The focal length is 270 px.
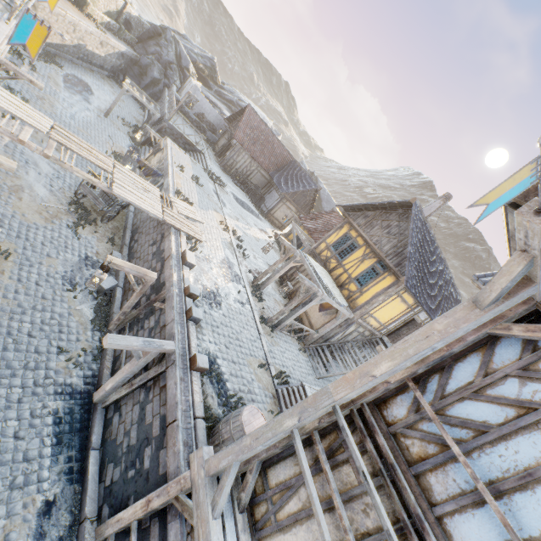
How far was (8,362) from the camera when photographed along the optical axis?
23.9ft

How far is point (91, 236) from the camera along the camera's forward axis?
1250 cm

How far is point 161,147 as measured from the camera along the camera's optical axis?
18988mm

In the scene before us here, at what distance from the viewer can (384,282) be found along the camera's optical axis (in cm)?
1373

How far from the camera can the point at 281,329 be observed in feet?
43.2

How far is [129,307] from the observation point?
9.30 meters

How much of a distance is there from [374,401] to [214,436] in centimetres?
404

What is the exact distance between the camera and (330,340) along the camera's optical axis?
585 inches

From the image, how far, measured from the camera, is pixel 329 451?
4561 mm

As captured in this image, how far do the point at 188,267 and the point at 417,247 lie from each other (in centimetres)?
1091

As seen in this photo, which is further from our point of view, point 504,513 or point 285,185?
point 285,185

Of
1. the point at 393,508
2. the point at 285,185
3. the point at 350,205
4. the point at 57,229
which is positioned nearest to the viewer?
the point at 393,508

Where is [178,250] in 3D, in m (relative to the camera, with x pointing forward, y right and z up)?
(10.85, -3.66, 0.79)

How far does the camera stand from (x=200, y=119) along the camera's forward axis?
2992 cm

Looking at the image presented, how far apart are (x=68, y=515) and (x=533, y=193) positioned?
10082 mm

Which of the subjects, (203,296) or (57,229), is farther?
(57,229)

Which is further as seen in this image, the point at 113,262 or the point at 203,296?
the point at 203,296

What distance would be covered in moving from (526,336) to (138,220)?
51.2ft

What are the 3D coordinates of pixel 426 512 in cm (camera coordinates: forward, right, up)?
(350, 201, -311)

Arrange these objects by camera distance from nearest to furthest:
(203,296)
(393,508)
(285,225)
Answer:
(393,508)
(203,296)
(285,225)

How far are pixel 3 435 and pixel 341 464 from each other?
761 cm

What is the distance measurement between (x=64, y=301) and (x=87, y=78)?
2563 cm

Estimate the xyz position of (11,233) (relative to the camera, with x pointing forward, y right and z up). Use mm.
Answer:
(9649, -9191, 1305)
